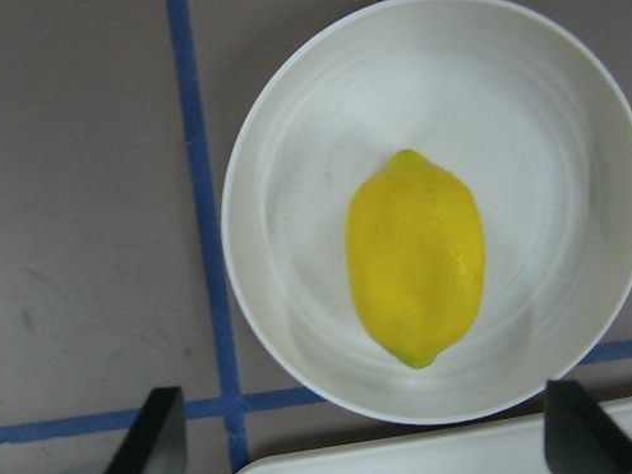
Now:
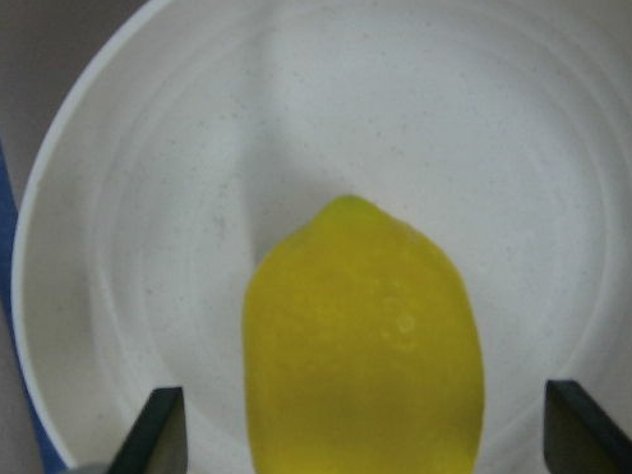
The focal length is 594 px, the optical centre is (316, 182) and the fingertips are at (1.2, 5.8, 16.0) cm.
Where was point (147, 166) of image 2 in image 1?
[288, 142]
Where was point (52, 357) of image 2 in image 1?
[238, 250]
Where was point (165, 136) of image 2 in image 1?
[298, 124]
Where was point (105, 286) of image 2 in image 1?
[262, 213]
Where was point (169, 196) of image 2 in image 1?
[299, 160]
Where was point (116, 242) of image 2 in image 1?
[269, 187]
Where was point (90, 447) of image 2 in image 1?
[259, 314]
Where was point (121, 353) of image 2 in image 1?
[269, 257]
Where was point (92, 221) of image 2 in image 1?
[258, 172]
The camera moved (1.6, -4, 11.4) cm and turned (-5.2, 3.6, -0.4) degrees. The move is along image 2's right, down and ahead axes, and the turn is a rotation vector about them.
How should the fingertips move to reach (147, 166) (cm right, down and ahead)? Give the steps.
Match in image 1: (288, 142)
Lens distortion: small
Without the rotation = (288, 142) rotated by (5.2, -3.6, 0.4) degrees = (250, 87)
Shift in x = 250 − 147 = 103 px
Pixels from centre = 250 − 316 = -66 px
Depth = (focal length × move right − pixels from centre × move ahead) ÷ shift = (594 × 1.6 − (-66) × 11.4) ÷ 103 = (950.4 − (-752.4)) ÷ 103 = 1702.8 ÷ 103 = 16.5 cm
Right of the camera = (x − centre x) × depth ÷ focal length = (147 − 316) × 16.5 ÷ 594 = -4.7 cm
Down from the camera = (y − centre y) × depth ÷ focal length = (166 − 182) × 16.5 ÷ 594 = -0.4 cm
Offset = (right, down, depth) − fingertips = (-4.7, -0.4, 16.5) − (1.2, 5.8, 16.0) = (-5.9, -6.2, 0.5) cm
Between the fingers? no
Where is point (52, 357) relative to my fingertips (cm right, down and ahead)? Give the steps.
Match in image 1: (238, 250)
Lens distortion: small
Without the rotation = (238, 250) rotated by (5.2, -3.6, 0.4) degrees = (200, 196)
Shift in y = 196 − 357 = -161 px
Pixels from centre = 196 − 182 = 14 px
Depth = (focal length × move down − pixels from centre × move ahead) ÷ shift = (594 × (-4) − 14 × 11.4) ÷ (-161) = (-2376 − 159.6) ÷ (-161) = -2535.6 ÷ (-161) = 15.7 cm
Right of the camera = (x − centre x) × depth ÷ focal length = (52 − 316) × 15.7 ÷ 594 = -7.0 cm
Down from the camera = (y − centre y) × depth ÷ focal length = (357 − 182) × 15.7 ÷ 594 = 4.6 cm
Offset = (right, down, depth) − fingertips = (-7.0, 4.6, 15.7) − (1.2, 5.8, 16.0) = (-8.2, -1.2, -0.3) cm
Between the fingers? no
